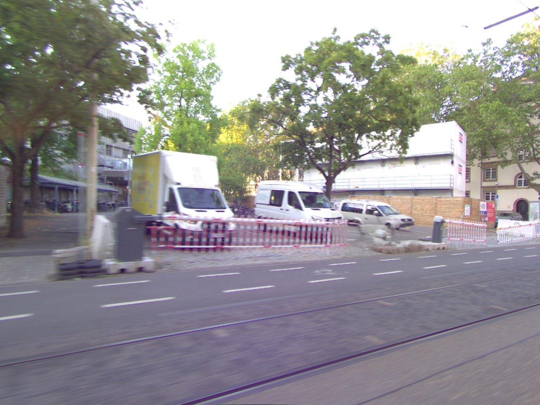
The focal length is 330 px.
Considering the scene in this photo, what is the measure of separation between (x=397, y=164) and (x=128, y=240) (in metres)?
29.2

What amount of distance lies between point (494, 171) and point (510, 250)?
135 ft

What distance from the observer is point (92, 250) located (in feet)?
28.2

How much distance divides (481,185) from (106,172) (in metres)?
51.4

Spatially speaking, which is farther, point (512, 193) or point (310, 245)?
point (512, 193)

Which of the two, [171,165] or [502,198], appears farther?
[502,198]

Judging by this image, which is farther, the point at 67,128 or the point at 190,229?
the point at 67,128

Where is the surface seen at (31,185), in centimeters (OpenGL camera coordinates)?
(-1416, 99, -1918)

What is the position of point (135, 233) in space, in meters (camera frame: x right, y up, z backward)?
(-3.09, -0.68, -7.53)

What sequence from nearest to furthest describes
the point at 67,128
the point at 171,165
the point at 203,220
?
1. the point at 203,220
2. the point at 171,165
3. the point at 67,128

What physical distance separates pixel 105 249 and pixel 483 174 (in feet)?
167

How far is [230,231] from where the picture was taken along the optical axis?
908 centimetres

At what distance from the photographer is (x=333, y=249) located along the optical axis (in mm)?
11097

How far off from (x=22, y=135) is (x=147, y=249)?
223 inches

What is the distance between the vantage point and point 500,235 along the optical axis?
695 inches

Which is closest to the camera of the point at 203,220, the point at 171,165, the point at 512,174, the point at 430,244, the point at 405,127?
the point at 203,220

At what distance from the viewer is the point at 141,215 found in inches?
299

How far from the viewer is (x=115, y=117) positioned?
13584mm

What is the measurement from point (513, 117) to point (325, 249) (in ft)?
94.9

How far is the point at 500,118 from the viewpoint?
30799 mm

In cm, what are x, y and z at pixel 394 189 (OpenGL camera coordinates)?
(1178, 116, -3213)

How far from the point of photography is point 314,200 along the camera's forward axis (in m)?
14.8

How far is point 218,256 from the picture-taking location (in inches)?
356
